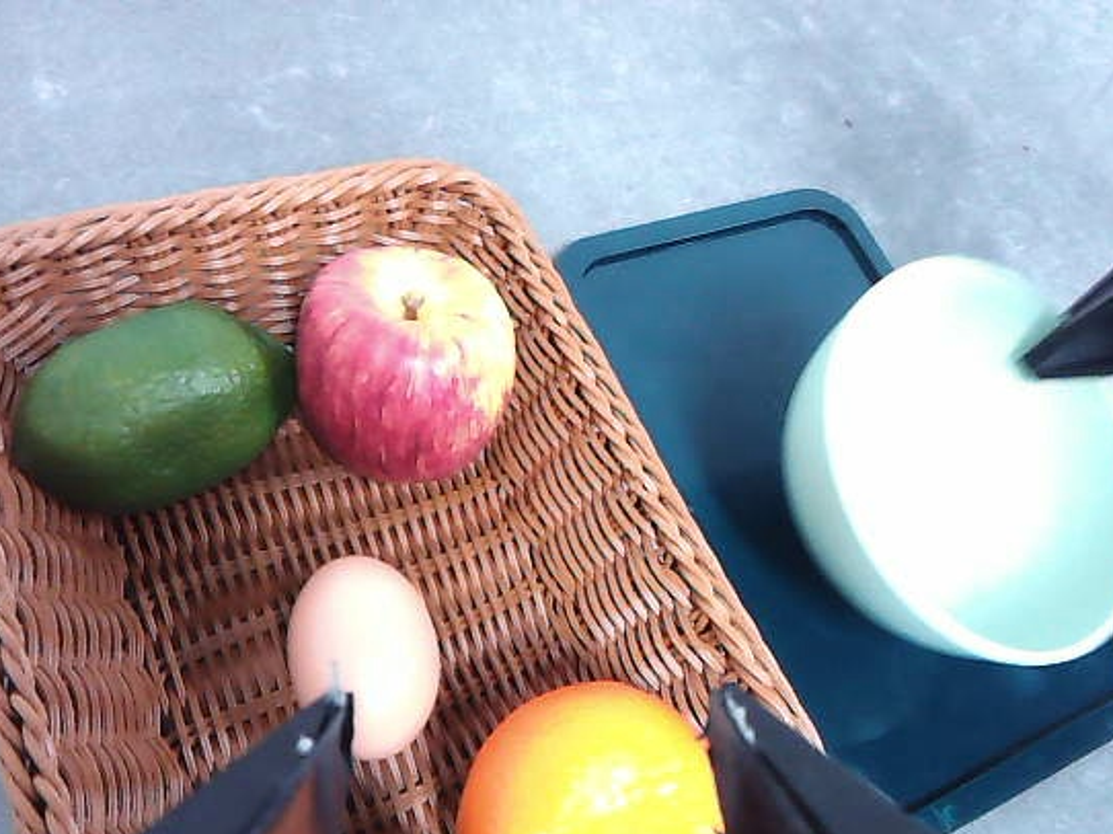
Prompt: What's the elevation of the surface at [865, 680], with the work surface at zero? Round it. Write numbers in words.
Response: Zero centimetres

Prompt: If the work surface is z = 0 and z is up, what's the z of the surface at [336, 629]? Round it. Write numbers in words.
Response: Five centimetres

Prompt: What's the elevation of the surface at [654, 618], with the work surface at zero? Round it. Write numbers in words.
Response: Four centimetres

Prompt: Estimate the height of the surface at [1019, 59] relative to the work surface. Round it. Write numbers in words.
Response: Zero centimetres

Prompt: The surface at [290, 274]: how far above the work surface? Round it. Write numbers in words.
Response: Four centimetres

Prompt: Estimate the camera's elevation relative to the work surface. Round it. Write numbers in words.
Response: Thirty-one centimetres

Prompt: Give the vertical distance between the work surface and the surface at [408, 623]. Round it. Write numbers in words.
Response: Five centimetres

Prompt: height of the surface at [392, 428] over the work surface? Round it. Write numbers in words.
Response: Six centimetres

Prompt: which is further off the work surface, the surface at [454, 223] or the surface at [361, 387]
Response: The surface at [361, 387]

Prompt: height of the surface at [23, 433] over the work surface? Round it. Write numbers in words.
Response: Five centimetres

